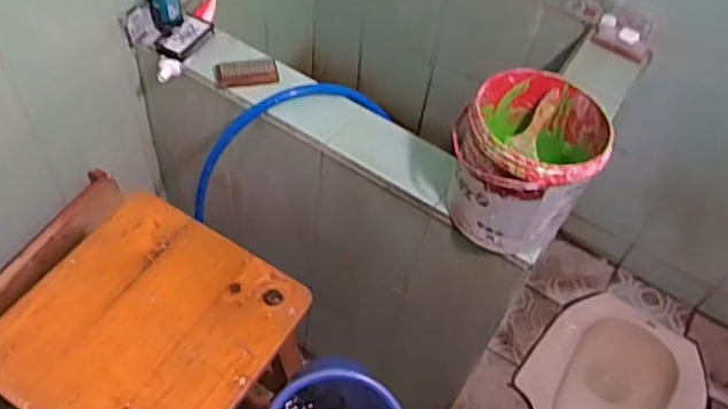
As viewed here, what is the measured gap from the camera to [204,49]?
1.169m

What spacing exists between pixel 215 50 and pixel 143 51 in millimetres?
140

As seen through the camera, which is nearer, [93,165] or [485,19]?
[93,165]

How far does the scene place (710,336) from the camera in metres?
1.722

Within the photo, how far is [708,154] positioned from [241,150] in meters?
1.081

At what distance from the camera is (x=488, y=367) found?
1.585 meters

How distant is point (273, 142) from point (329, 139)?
0.108 meters

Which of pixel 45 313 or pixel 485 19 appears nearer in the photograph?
pixel 45 313

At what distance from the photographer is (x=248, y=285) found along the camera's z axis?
2.799 ft

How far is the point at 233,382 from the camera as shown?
0.786 meters

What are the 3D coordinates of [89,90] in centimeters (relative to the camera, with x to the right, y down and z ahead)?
(-46.7, -19.3, 112.5)

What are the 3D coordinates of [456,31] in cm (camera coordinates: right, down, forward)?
(21.3, -39.9, 154.7)

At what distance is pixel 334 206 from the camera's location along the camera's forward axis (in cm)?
118.3

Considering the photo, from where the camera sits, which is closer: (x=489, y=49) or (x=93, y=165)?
(x=93, y=165)

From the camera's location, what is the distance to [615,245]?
1781 millimetres

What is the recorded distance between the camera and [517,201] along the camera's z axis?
2.954ft

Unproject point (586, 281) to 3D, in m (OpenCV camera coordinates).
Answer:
(0.575, 0.199, 1.743)

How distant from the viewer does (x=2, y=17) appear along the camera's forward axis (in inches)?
35.84

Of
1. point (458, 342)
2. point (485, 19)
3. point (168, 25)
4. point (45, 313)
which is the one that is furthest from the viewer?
point (485, 19)

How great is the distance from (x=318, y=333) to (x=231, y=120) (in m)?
0.640

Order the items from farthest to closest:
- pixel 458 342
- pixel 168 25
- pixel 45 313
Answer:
pixel 458 342, pixel 168 25, pixel 45 313

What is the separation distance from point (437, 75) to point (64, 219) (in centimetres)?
94.6

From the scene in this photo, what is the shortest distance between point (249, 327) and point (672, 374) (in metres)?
1.275
